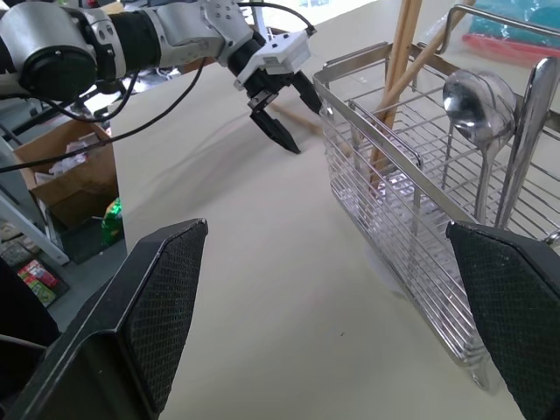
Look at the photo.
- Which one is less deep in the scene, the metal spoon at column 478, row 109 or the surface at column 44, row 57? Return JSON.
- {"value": "metal spoon at column 478, row 109"}
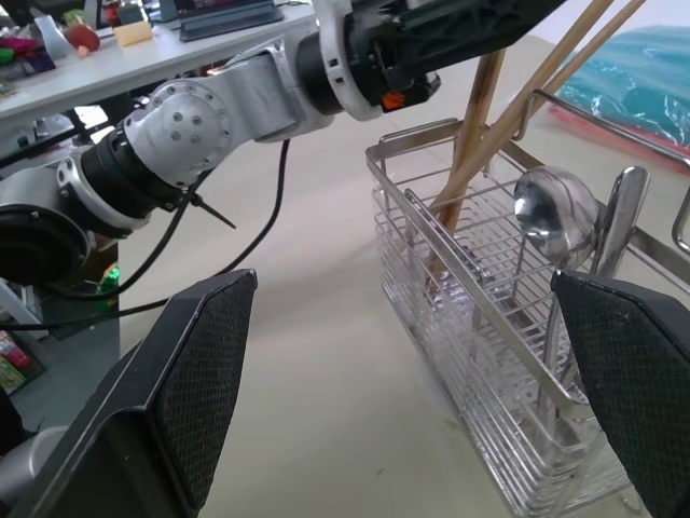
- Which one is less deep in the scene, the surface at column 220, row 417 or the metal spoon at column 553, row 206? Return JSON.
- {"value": "surface at column 220, row 417"}
